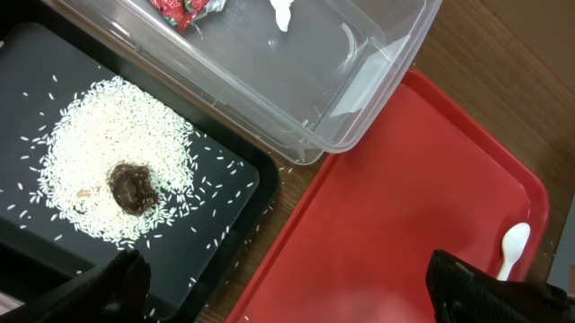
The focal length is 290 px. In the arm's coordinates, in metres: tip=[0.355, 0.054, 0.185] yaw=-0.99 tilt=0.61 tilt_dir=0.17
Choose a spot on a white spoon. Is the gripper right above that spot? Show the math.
White spoon: at (516, 238)
Spot straight below the gripper: (233, 214)
Error right in the image ≈ 0.354 m
Error up in the image ≈ -0.034 m
Image right, in the arm's axes = (cos(yaw), sin(yaw)) = (cos(-0.99), sin(-0.99)) = (0.549, -0.836)
Image up, in the arm's axes = (-sin(yaw), cos(yaw)) = (0.836, 0.549)
Move = error right × image right + error up × image up = 0.354 × (0.549, -0.836) + (-0.034) × (0.836, 0.549) = (0.166, -0.315) m
Target = tip + move = (0.355, 0.054) + (0.166, -0.315) = (0.521, -0.261) m
Distance to move = √(0.166² + (-0.315)²) = 0.356 m
Lined up (within 0.02 m)? 0.356 ≥ 0.02, so no
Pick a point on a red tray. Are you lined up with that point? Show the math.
Red tray: at (429, 189)
Spot straight below the gripper: (233, 214)
Error right in the image ≈ 0.230 m
Error up in the image ≈ 0.027 m
Image right, in the arm's axes = (cos(yaw), sin(yaw)) = (cos(-0.99), sin(-0.99)) = (0.549, -0.836)
Image up, in the arm's axes = (-sin(yaw), cos(yaw)) = (0.836, 0.549)
Move = error right × image right + error up × image up = 0.230 × (0.549, -0.836) + 0.027 × (0.836, 0.549) = (0.149, -0.177) m
Target = tip + move = (0.355, 0.054) + (0.149, -0.177) = (0.504, -0.123) m
Distance to move = √(0.149² + (-0.177)²) = 0.231 m
Lined up (within 0.02 m)? 0.231 ≥ 0.02, so no
